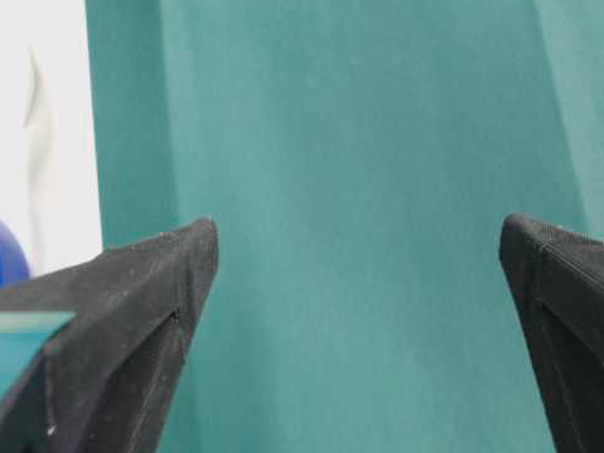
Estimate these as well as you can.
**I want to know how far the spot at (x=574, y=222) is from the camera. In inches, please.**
10.2 in

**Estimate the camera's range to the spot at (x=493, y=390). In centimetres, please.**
25.1 cm

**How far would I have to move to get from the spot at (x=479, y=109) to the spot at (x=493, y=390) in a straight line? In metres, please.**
0.095 m

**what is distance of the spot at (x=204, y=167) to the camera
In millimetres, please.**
284 mm

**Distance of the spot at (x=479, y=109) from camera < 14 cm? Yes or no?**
No

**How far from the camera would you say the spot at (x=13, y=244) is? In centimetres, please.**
27.7 cm

